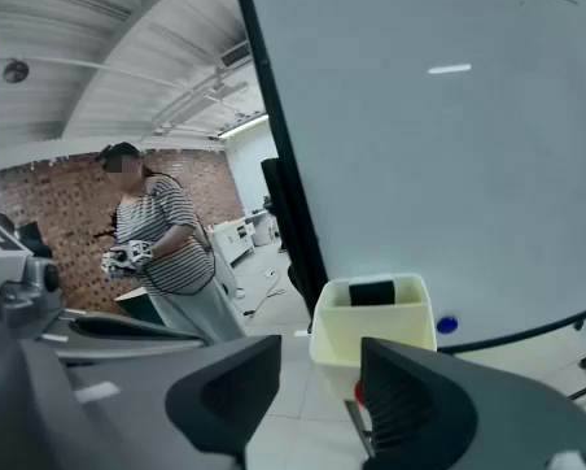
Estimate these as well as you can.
Q1. Identify the one closer to the camera: pixel (484,212) or pixel (423,270).
A1. pixel (484,212)

Q2. Identify the one closer to the camera: pixel (432,114) or pixel (442,190).
A2. pixel (432,114)

Q3. Identify the one closer to the camera: pixel (283,169) or pixel (415,140).
A3. pixel (415,140)

Q4. Give the depth of pixel (296,223) relative to the camera. (Unit: m) Just the number.
A4. 0.241

